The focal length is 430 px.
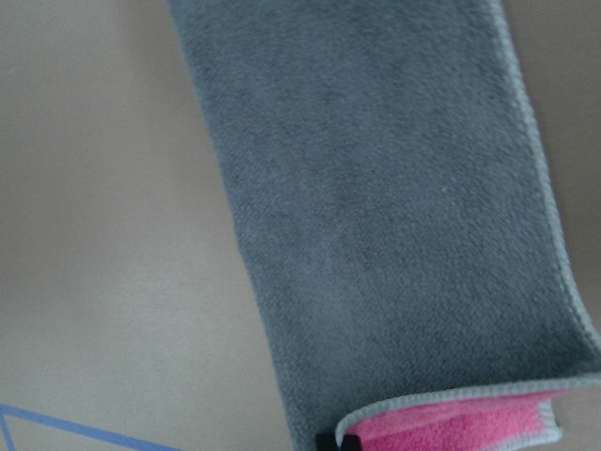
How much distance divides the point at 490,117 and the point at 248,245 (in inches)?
4.59

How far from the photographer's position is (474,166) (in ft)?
0.554

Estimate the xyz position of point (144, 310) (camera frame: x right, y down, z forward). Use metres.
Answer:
(-0.096, 0.053, 0.266)

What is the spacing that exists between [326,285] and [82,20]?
0.611 feet

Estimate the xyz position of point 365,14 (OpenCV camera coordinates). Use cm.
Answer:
(2.6, -8.2, 17.0)

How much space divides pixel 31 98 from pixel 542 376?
0.299 m

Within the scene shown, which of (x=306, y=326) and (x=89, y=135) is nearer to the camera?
(x=306, y=326)

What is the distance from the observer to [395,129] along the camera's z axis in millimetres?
177

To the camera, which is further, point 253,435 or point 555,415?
point 253,435

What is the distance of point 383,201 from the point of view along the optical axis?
0.602ft

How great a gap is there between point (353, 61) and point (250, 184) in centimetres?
7.0

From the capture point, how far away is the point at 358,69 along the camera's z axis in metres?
0.177

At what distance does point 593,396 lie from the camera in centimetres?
17.6

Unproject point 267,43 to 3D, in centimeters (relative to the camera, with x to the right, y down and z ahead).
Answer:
(-1.4, -7.7, 18.6)

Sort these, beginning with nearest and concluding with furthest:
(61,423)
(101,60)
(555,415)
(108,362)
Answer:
(555,415), (101,60), (108,362), (61,423)

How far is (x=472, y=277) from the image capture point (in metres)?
0.176

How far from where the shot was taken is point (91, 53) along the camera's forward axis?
0.229m

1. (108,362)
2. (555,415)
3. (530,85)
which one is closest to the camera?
(530,85)

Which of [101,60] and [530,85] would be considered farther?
[101,60]

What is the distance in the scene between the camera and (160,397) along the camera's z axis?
0.283 m

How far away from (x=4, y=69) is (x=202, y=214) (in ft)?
0.508

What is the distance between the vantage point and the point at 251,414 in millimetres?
256

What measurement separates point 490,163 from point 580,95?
3.7cm
